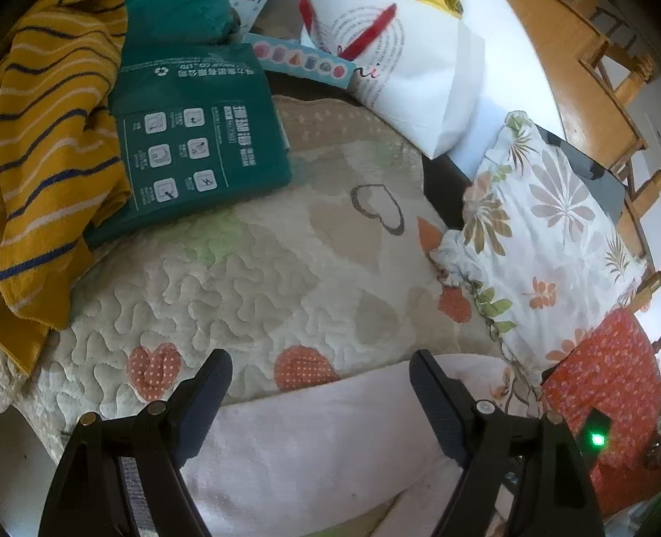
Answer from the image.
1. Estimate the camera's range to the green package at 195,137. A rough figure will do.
8 inches
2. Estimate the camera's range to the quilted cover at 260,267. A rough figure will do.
9 inches
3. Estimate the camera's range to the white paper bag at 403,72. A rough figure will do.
15 inches
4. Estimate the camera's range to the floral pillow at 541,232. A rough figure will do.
15 inches
